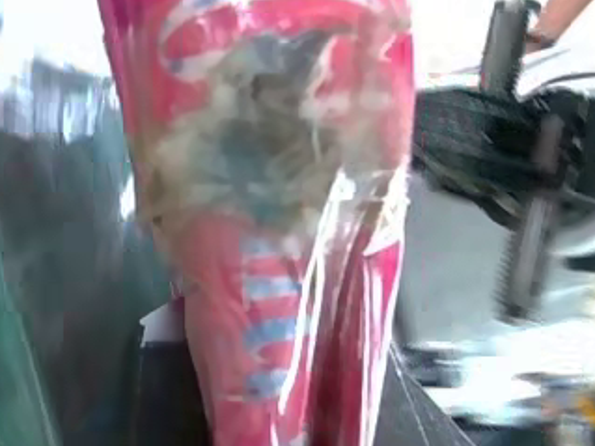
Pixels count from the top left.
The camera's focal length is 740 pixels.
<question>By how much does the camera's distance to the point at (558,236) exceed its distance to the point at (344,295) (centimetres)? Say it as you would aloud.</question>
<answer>Twenty-three centimetres.</answer>
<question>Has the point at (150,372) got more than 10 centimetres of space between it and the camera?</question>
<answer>No.</answer>
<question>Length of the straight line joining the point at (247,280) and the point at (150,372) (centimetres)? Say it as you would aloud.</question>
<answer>Two centimetres.</answer>
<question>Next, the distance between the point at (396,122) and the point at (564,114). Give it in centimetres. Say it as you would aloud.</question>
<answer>Twenty-two centimetres.</answer>
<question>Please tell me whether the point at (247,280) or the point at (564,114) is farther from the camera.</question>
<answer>The point at (564,114).</answer>
